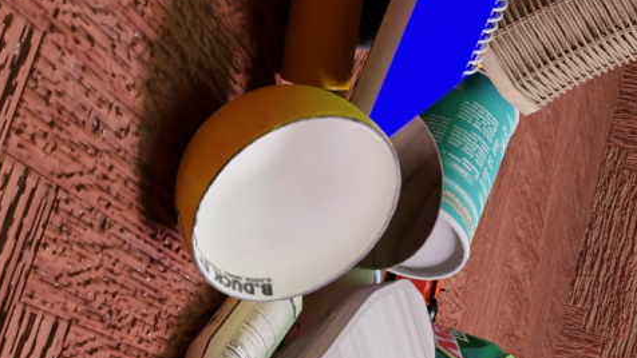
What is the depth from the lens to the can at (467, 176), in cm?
95.7
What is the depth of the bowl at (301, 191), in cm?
63.9
